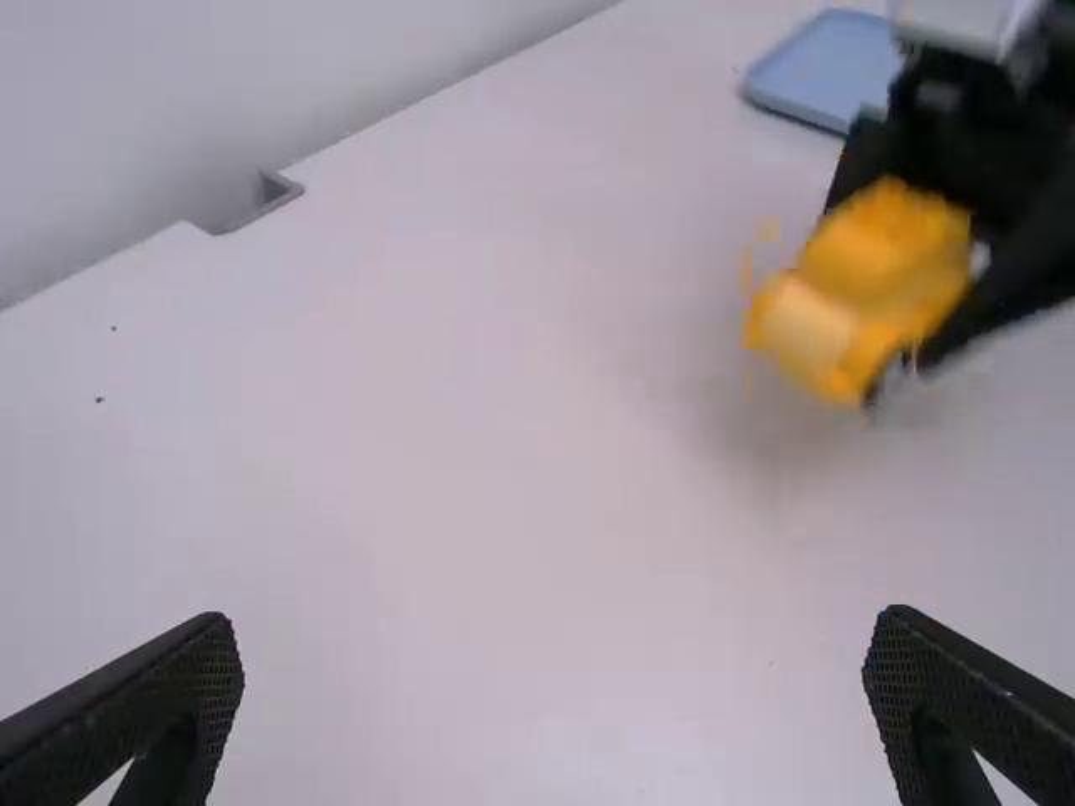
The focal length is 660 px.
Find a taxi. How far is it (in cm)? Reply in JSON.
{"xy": [864, 294], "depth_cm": 22.6}
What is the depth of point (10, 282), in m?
0.34
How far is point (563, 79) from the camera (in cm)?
53.9
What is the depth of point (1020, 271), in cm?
22.8
